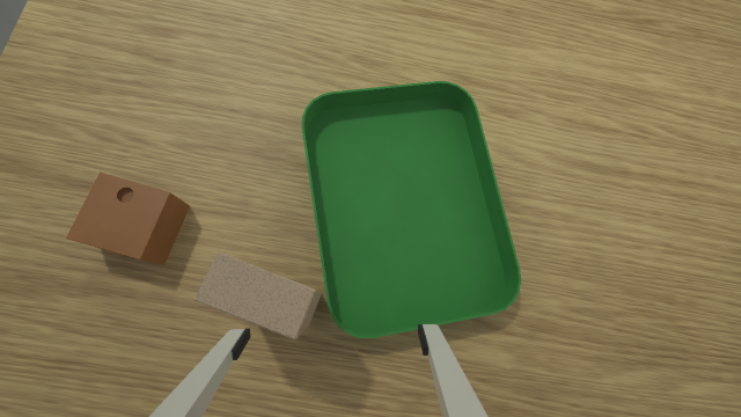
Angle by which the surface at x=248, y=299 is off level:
0°
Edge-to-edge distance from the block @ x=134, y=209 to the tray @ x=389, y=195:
11.5 cm
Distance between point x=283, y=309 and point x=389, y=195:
18.6 cm
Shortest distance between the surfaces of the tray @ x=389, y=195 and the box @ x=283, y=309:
0.4 cm
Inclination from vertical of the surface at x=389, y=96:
1°
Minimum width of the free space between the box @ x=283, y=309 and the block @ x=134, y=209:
8.0 cm
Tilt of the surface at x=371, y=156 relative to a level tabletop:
0°
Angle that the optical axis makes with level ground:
75°
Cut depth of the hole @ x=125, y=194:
0.5 cm
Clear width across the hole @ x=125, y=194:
1.3 cm
